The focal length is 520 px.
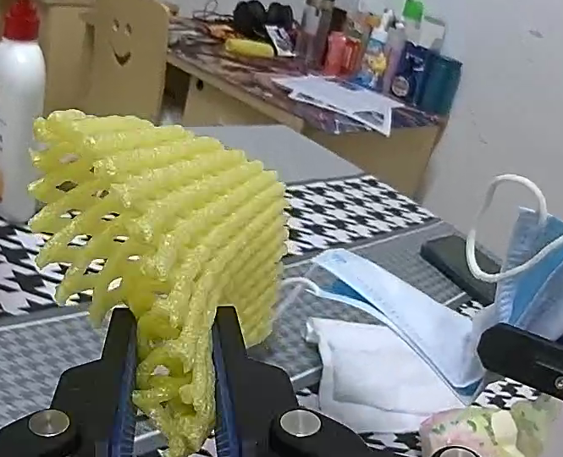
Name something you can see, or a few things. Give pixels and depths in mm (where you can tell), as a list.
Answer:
- yellow foam fruit net (168, 230)
- tissue pack (486, 433): 296 mm
- red-capped pump bottle (16, 124): 345 mm

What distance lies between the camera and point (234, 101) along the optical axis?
1032mm

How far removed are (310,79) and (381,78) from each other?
21.3cm

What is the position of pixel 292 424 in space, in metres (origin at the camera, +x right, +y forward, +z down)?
(0.003, 0.081, 0.032)

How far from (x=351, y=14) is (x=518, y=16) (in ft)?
1.554

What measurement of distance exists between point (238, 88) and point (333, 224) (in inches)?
20.49

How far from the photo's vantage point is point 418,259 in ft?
1.761

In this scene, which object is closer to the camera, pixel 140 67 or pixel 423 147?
pixel 140 67

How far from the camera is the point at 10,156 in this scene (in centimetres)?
35.5

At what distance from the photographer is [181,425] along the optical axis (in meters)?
0.087

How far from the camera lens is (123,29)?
1.199 m

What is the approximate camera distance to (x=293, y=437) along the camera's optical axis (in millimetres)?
78

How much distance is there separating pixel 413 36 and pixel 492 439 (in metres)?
1.194

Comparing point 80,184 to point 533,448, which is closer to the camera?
point 80,184

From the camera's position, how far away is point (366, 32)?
52.02 inches

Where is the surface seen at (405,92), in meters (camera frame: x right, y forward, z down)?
(0.323, 1.273, -0.335)

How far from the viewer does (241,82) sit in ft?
3.275
